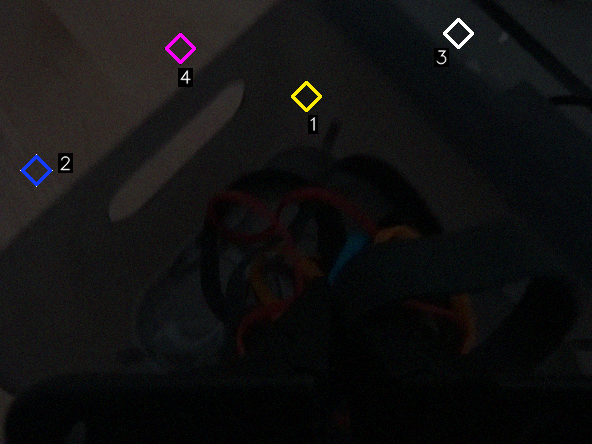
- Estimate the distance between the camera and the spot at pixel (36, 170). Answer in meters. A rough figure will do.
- 0.17 m, roughly.
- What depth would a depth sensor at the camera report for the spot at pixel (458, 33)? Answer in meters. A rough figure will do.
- 1.30 m from the camera.
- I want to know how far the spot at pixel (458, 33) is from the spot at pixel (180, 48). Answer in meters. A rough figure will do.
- Roughly 1.36 m.
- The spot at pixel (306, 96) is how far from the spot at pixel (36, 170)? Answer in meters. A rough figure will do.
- Somewhere around 0.13 m.
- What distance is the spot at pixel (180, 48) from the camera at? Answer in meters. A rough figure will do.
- Close to 0.20 m.
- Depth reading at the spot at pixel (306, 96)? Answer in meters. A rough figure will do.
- Roughly 0.20 m.
